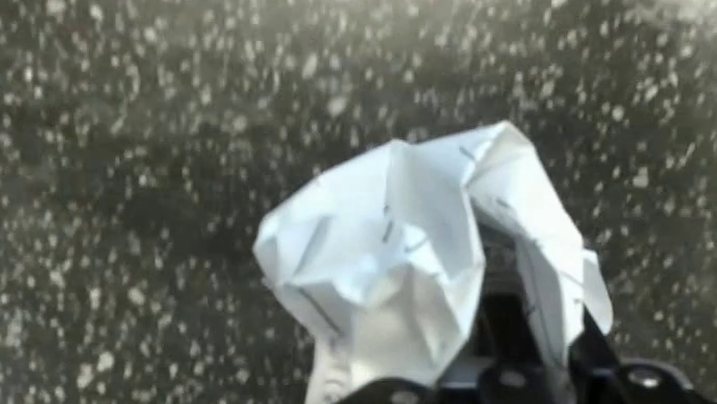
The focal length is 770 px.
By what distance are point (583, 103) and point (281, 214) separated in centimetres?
6.9

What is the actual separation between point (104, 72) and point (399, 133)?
66 millimetres

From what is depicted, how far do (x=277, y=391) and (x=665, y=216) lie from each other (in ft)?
0.323

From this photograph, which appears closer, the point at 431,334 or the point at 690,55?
the point at 431,334

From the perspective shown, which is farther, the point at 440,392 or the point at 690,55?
the point at 690,55

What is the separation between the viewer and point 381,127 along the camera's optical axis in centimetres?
16.8

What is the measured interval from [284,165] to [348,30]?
1.27 inches

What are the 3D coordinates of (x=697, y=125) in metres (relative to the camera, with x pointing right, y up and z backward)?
(0.073, 0.016, -0.163)

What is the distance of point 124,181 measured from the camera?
0.579 ft

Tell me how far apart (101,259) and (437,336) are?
0.289 ft

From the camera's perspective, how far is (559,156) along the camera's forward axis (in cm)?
16.6

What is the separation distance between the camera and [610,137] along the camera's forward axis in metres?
0.165

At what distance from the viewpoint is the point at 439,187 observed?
140 mm

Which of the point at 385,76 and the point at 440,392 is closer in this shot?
the point at 440,392

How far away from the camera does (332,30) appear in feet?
0.541

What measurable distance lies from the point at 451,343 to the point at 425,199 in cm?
2.7

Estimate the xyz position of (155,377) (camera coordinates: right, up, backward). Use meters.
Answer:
(-0.049, -0.042, -0.186)

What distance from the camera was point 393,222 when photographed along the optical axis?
0.459 ft

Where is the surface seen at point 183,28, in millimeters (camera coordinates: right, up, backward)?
(-37, 37, -168)

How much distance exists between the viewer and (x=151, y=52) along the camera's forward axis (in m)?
0.170

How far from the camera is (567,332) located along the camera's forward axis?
0.144 meters
